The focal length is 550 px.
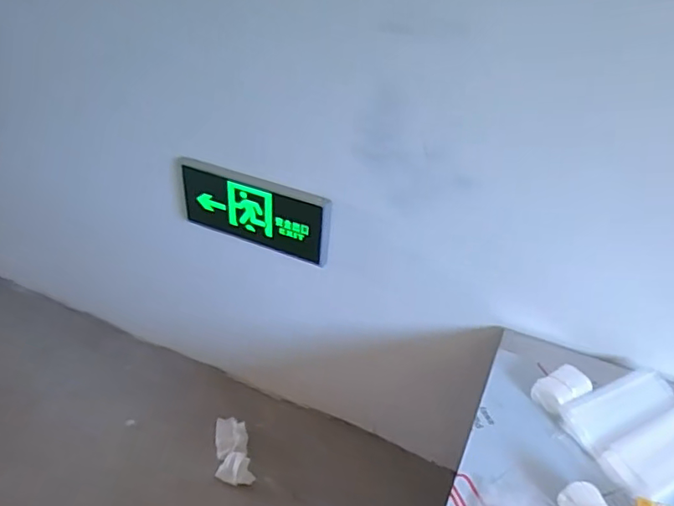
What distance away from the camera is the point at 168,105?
201.1 centimetres

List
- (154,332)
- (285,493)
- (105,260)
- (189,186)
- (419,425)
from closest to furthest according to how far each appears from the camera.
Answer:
(189,186), (285,493), (419,425), (154,332), (105,260)

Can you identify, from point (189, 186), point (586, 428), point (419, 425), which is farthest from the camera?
point (419, 425)

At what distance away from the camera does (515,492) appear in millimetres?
737

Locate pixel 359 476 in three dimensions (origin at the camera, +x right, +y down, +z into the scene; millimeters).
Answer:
(51, 513, 1274)

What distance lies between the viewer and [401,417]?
1.353 m

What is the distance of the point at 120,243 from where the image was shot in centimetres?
189.3

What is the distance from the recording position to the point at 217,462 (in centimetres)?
123.8

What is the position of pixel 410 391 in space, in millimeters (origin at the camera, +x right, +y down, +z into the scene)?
(180, 340, 1362)

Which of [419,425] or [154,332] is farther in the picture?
[154,332]

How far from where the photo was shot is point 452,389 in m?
1.352

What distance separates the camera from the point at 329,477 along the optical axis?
1.257 meters

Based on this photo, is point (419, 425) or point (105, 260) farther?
point (105, 260)

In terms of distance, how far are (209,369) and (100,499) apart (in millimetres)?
415

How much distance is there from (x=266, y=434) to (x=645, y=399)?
79.7 centimetres

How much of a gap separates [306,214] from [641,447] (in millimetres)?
651

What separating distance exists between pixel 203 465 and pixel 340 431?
32.7 centimetres

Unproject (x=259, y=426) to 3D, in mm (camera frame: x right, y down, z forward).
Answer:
(-183, 408, 1296)

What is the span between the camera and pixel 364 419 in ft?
4.404

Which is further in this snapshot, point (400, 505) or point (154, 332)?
point (154, 332)

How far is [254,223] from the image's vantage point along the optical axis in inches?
42.98

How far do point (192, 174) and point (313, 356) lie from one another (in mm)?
566

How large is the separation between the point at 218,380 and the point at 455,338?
0.607 metres
